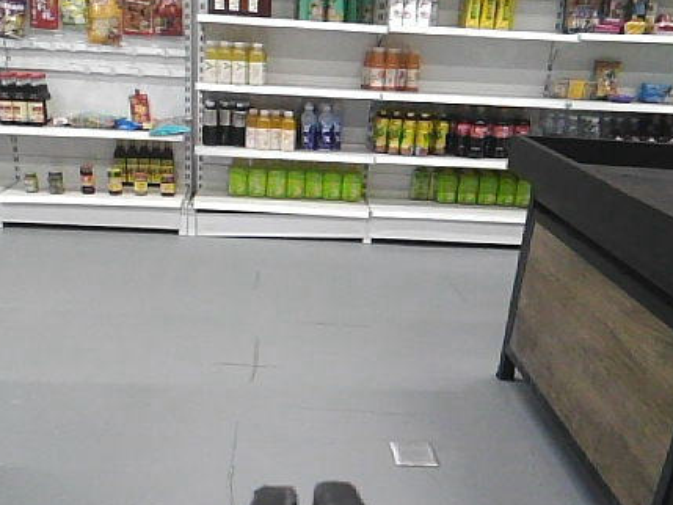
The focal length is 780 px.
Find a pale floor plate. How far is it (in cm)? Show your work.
Pixel: (414, 455)
Edges: (390, 453), (434, 456)
Apparent size = √((434 − 390)² + (456 − 453)²) = 44 px
Physical size ≈ 11.5 cm
Distance = focal length × physical size / apparent size = 780 × 11.5 / 44 = 203.9 cm
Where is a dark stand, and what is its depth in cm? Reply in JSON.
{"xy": [590, 389], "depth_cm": 183.1}
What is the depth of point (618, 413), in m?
1.676
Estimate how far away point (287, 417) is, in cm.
221.2
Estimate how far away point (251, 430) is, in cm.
213.6
